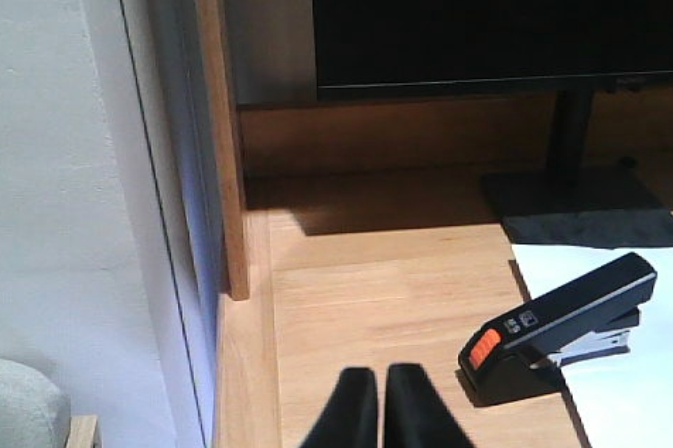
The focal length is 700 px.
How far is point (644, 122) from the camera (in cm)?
82.6
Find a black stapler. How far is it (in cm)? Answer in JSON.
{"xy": [512, 361], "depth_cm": 48.2}
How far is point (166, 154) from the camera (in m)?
0.65
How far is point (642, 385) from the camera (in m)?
0.50
